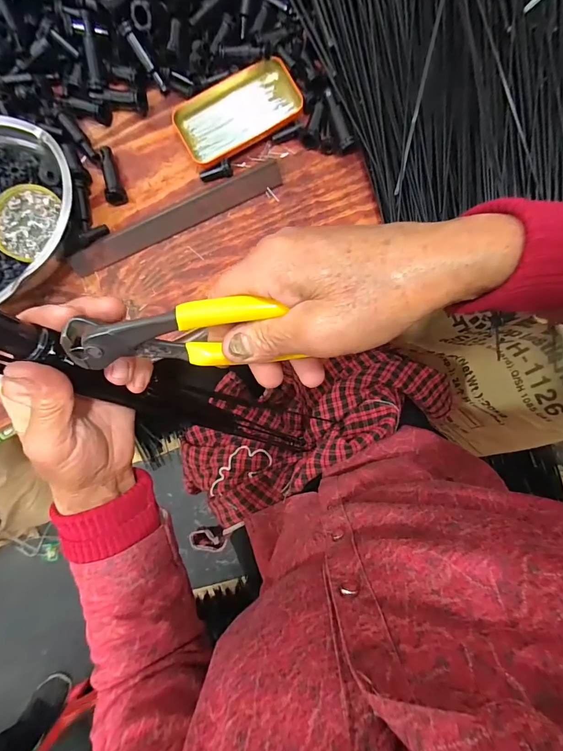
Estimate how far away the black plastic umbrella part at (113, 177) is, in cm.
42.7
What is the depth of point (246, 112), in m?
0.414
